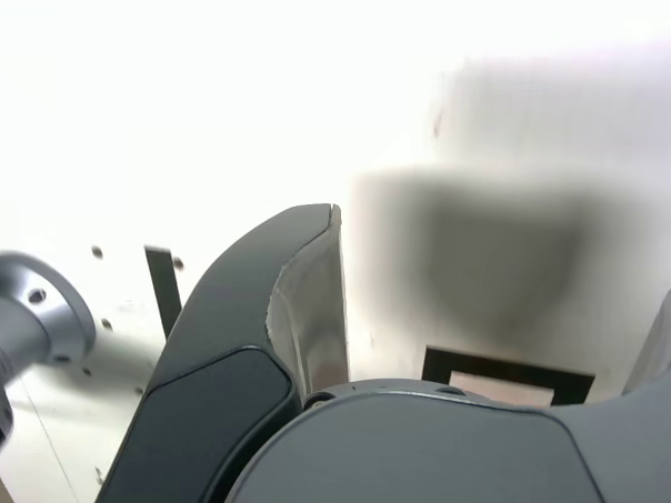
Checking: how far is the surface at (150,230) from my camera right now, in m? 0.282m
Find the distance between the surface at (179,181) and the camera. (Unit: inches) 10.2in
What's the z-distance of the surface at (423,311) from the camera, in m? 0.259m
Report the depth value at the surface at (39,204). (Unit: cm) 29.6cm
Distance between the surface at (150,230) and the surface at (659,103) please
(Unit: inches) 11.0in
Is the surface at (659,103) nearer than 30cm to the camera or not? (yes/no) Yes
